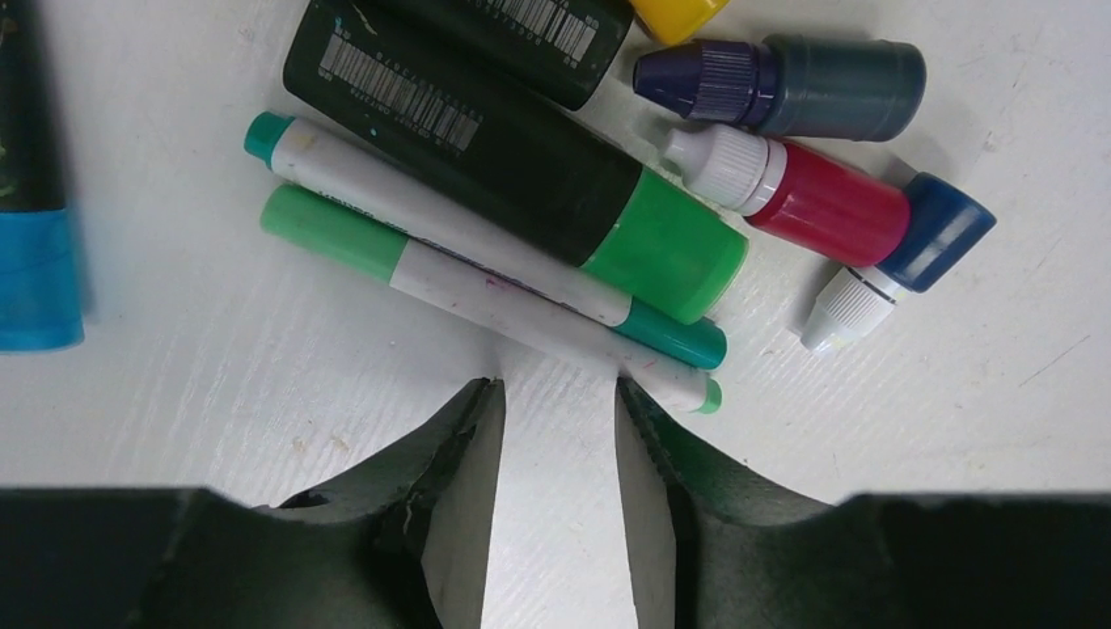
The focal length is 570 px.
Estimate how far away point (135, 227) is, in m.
0.127
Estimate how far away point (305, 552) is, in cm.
4.5
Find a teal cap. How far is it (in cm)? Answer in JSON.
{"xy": [267, 127], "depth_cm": 11.4}
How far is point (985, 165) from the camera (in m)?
0.147
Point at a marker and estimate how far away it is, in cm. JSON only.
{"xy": [307, 219], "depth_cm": 12.2}
